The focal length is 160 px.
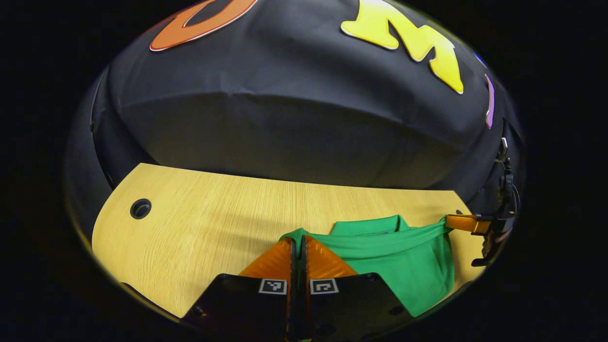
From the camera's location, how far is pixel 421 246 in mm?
185

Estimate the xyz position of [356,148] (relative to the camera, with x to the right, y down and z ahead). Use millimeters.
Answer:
(94, -45, 263)

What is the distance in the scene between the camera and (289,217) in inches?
8.68

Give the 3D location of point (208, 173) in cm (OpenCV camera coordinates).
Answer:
(-19.1, 0.4, 26.8)

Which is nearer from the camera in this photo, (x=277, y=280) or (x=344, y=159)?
(x=277, y=280)

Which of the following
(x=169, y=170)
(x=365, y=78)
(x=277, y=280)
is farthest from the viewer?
(x=169, y=170)

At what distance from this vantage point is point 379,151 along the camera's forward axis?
0.269 m

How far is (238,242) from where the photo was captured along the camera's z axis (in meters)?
0.164

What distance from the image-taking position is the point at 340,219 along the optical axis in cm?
23.2

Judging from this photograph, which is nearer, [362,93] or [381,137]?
[362,93]

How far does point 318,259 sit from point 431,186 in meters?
0.466

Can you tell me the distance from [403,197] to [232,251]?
0.367 m

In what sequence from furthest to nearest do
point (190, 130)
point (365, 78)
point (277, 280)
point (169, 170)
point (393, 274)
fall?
point (169, 170), point (190, 130), point (365, 78), point (393, 274), point (277, 280)

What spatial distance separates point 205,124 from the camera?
0.693 ft

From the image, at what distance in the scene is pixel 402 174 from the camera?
316mm

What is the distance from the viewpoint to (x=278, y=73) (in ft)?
0.581

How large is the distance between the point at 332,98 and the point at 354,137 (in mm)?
85

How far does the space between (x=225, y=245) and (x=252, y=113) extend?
8.47 inches

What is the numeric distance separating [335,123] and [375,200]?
190mm

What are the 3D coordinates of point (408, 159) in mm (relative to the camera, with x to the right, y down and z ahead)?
(233, -30, 287)

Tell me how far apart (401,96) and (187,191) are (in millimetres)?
415

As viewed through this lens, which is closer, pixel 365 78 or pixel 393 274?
pixel 393 274

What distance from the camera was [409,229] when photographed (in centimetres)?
20.9
